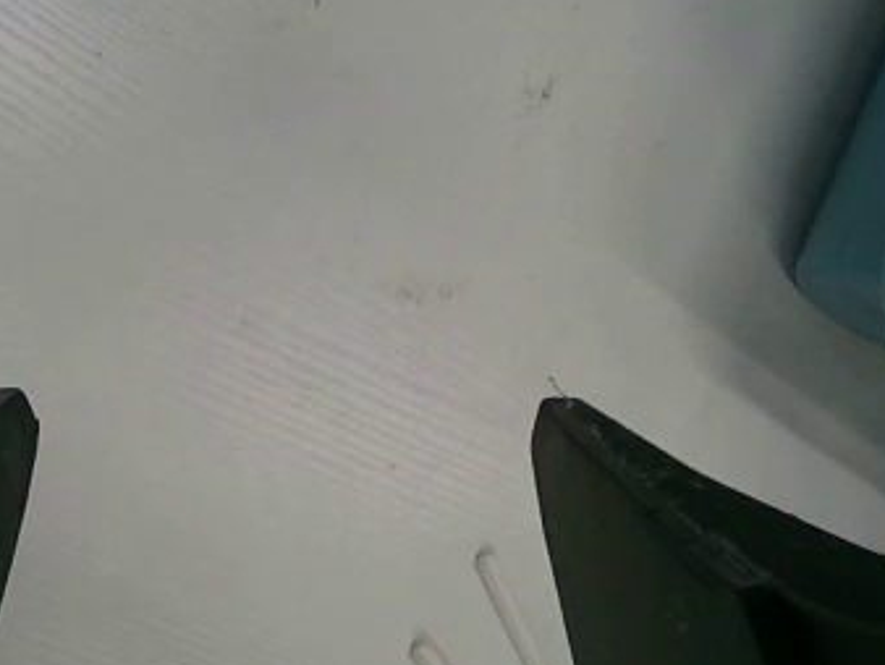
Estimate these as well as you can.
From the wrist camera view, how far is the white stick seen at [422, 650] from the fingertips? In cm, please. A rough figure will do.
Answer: About 24cm.
